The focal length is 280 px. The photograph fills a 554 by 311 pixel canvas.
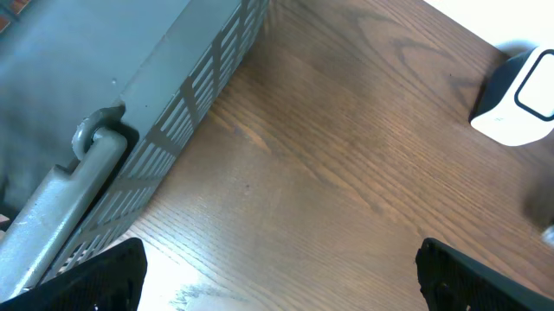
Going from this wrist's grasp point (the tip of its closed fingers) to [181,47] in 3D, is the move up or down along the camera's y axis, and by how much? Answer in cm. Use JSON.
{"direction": "up", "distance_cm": 9.6}

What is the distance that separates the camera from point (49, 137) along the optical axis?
1.109 feet

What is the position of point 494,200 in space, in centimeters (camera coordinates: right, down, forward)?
(33.8, 7.1, 43.6)

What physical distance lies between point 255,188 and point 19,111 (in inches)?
11.91

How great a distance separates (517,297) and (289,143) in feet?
1.124

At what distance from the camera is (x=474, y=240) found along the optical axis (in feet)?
1.384

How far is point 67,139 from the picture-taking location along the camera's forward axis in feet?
1.119

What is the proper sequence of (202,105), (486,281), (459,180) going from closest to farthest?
(486,281) → (202,105) → (459,180)

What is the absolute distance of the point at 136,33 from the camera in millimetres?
370

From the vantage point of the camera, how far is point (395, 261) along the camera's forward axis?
39.8 centimetres

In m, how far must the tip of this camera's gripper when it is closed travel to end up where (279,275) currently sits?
0.301

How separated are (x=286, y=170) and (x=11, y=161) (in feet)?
1.086

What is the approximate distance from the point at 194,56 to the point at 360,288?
365mm

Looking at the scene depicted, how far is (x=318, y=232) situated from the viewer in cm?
38.5

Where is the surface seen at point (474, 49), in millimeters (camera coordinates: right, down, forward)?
(329, -179, 468)

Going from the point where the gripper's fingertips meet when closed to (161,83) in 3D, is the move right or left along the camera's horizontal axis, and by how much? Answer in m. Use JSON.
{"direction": "left", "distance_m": 0.065}

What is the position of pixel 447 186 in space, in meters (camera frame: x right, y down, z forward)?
(0.256, 0.046, 0.426)

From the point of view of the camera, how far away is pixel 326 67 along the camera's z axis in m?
0.419

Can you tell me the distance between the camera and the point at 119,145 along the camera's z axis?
0.139m

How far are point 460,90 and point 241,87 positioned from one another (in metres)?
0.354

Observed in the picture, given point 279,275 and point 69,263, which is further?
point 279,275

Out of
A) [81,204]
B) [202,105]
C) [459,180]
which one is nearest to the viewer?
[81,204]

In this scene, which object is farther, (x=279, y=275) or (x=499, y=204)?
(x=499, y=204)

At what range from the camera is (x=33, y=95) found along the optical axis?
0.341 meters

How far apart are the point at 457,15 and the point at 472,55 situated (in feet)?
0.233

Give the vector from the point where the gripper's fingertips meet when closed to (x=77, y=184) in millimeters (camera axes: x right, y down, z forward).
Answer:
(-94, -20, 36)

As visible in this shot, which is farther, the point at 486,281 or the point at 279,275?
the point at 279,275
